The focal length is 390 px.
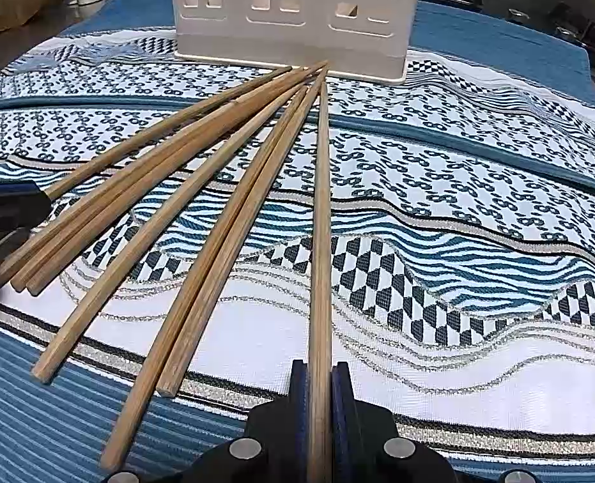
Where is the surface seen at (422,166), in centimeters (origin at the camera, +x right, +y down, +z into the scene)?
(6.7, -4.2, 20.4)

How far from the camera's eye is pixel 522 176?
0.676 feet

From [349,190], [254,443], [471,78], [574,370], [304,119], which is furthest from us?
[471,78]

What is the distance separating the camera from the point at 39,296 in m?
0.145

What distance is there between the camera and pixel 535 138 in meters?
0.228

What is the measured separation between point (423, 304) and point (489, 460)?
0.215ft

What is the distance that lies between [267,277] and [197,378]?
48 mm

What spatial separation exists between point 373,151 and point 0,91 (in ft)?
1.196

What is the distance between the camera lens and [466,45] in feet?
1.156

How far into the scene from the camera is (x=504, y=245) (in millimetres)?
169

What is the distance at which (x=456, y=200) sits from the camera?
0.610 feet

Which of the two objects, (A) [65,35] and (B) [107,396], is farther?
(A) [65,35]

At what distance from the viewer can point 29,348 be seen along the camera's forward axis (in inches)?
5.05

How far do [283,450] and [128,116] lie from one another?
0.236 metres

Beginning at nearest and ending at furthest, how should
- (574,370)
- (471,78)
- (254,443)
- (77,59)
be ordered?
(254,443), (574,370), (471,78), (77,59)

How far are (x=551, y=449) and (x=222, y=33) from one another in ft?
1.070

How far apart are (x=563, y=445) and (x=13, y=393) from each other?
8.25 inches

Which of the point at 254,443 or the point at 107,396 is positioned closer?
the point at 254,443

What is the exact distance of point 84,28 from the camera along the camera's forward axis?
405 millimetres

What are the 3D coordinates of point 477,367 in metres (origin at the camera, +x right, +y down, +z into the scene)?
(0.066, 0.045, 0.129)

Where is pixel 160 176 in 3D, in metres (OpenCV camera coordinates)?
(-0.068, -0.033, 0.186)

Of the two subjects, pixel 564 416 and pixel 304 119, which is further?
pixel 304 119

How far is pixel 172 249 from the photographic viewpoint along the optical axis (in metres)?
0.163
